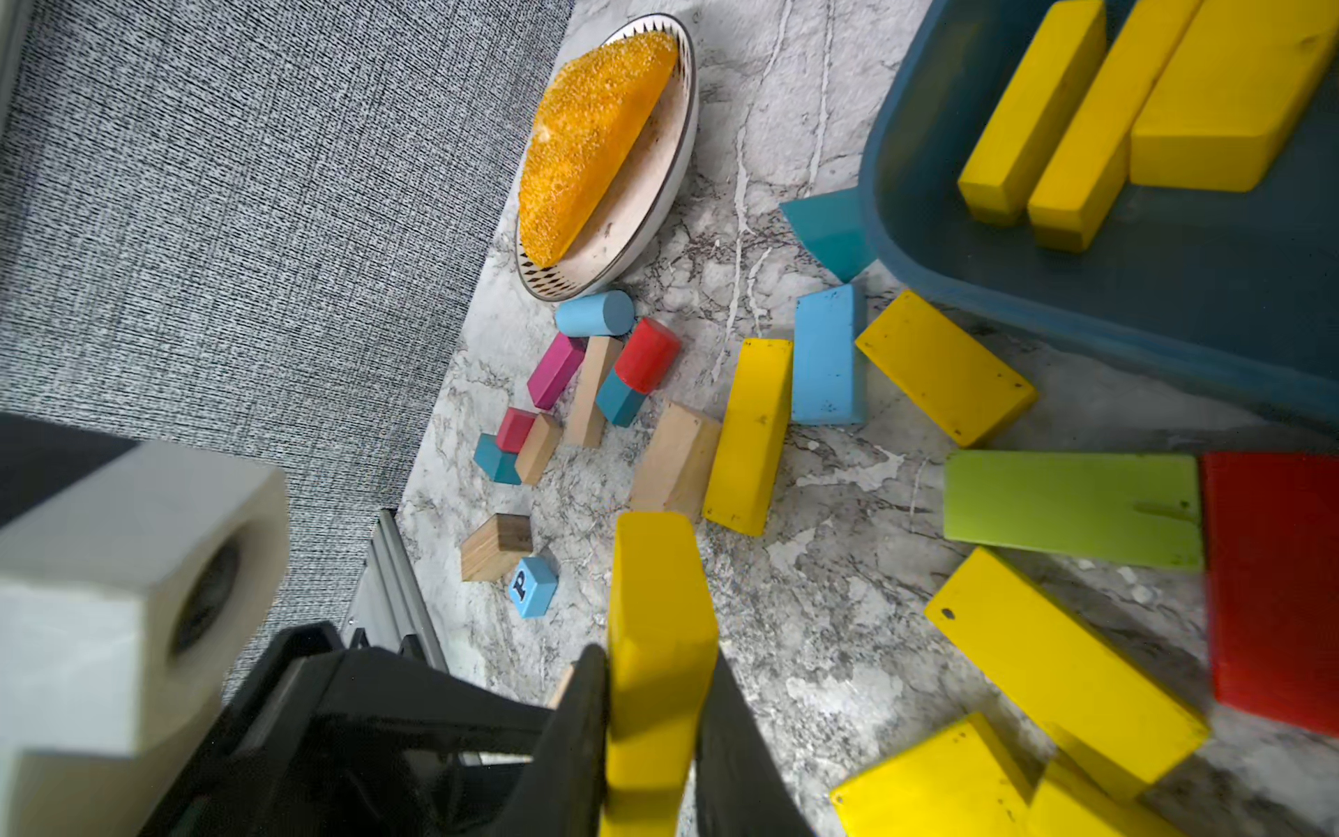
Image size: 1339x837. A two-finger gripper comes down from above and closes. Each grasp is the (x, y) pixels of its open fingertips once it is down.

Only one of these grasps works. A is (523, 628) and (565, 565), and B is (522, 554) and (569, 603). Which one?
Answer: A

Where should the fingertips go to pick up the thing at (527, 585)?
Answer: [[527, 627], [552, 546]]

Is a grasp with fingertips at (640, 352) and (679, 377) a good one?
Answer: Yes

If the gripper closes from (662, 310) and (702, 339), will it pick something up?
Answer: No

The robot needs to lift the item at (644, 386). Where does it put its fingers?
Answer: [[617, 393], [706, 328]]

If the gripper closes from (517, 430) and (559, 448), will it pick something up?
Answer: Yes

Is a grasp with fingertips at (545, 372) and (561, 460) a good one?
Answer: No

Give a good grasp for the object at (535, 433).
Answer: [[506, 497], [538, 398]]

